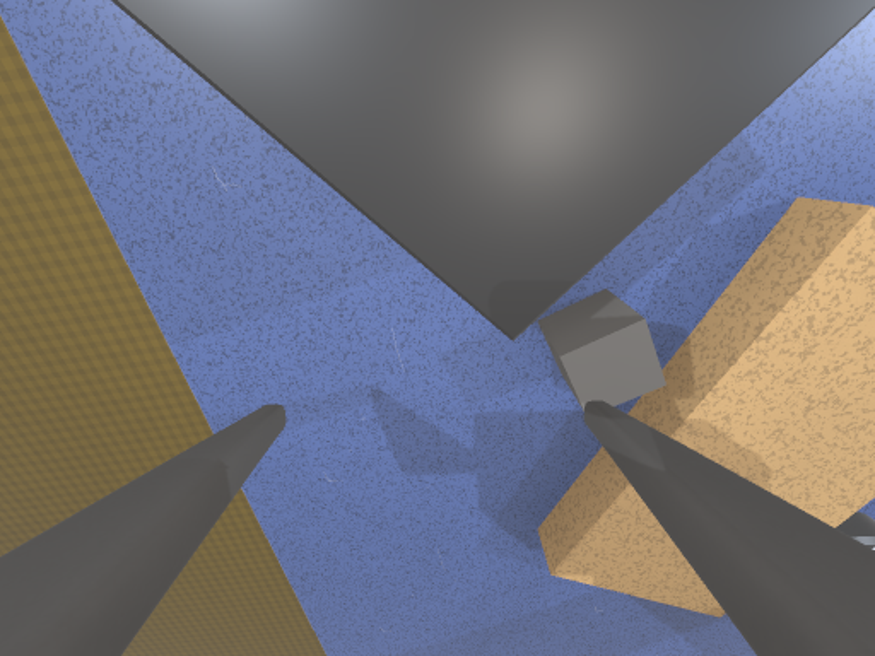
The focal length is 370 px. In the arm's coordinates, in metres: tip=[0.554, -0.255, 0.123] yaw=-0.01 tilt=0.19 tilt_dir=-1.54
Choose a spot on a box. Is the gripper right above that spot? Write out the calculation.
Box: pixel (749, 405)
Going straight down, the gripper lands at: (433, 336)
Gap right in the picture: about 0.126 m
Gap up in the picture: about -0.019 m
Picture right, in the arm's axes = (cos(yaw), sin(yaw)) = (cos(-0.01), sin(-0.01)) = (1.000, -0.010)
Picture up, in the arm's axes = (-sin(yaw), cos(yaw)) = (0.010, 1.000)
Move = gap right * picture right + gap up * picture up = 0.126 * (1.000, -0.010) + (-0.019) * (0.010, 1.000) = (0.126, -0.020) m
Goal = tip + move = (0.554, -0.255) + (0.126, -0.020) = (0.680, -0.275) m
Length of the move = sqrt(0.126^2 + (-0.020)^2) = 0.128 m
Lined up (within 0.02 m)? 0.128 >= 0.02, so no
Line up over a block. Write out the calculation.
Block: pixel (604, 349)
Going straight down, the gripper lands at: (433, 336)
Gap right in the picture: about 0.061 m
Gap up in the picture: about 0.010 m (measured parallel to the ground, though from here the point appears below the landing spot)
Picture right, in the arm's axes = (cos(yaw), sin(yaw)) = (cos(-0.01), sin(-0.01)) = (1.000, -0.010)
Picture up, in the arm's axes = (-sin(yaw), cos(yaw)) = (0.010, 1.000)
Move = gap right * picture right + gap up * picture up = 0.061 * (1.000, -0.010) + 0.010 * (0.010, 1.000) = (0.061, 0.009) m
Goal = tip + move = (0.554, -0.255) + (0.061, 0.009) = (0.615, -0.246) m
Length of the move = sqrt(0.061^2 + 0.009^2) = 0.062 m
Already lined up (within 0.02 m)? 0.062 >= 0.02, so no
